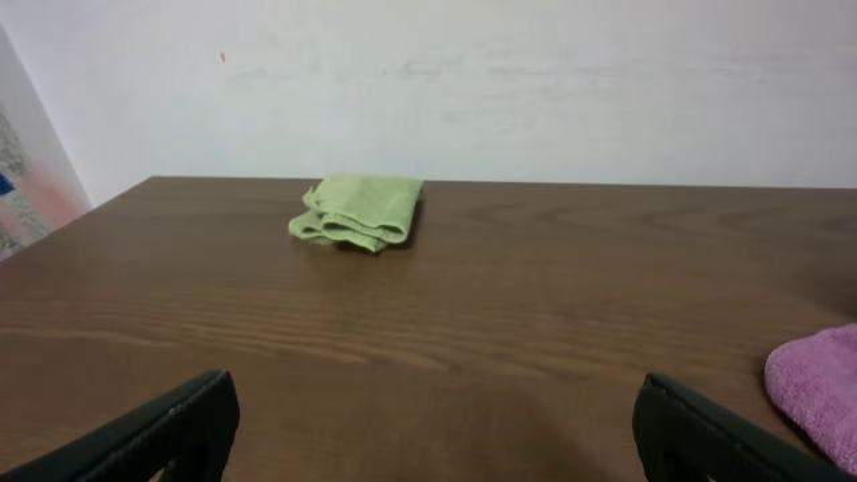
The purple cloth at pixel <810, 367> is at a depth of 12 inches.
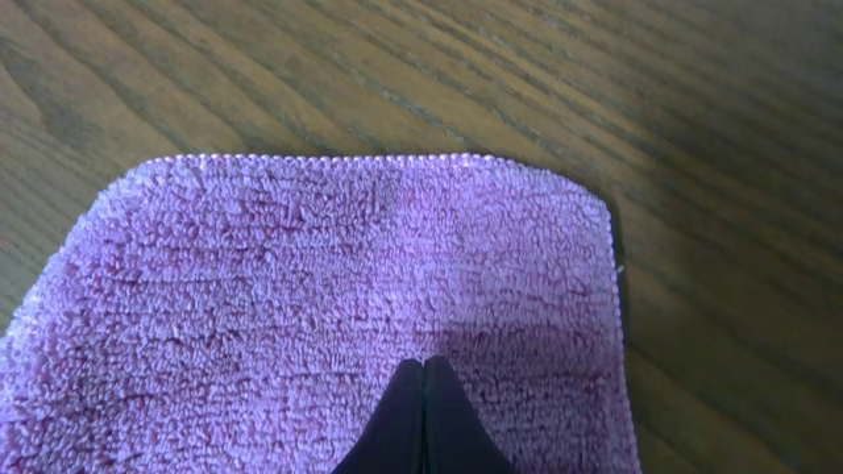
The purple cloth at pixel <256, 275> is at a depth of 4 inches.
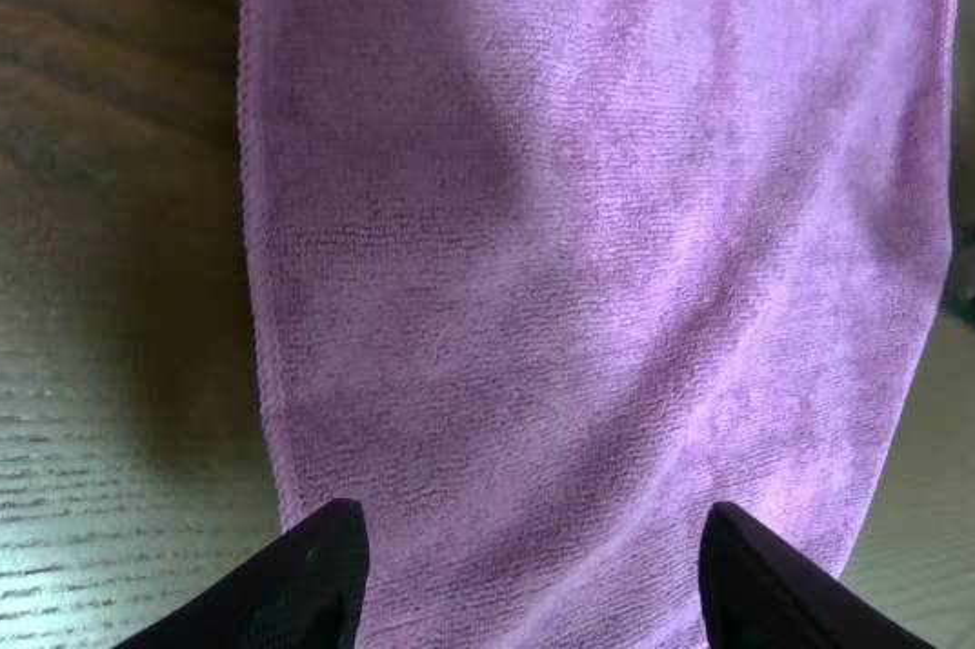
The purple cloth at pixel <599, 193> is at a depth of 7 inches.
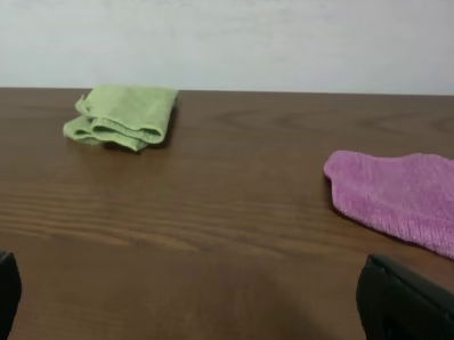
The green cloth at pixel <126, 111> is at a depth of 19 inches.
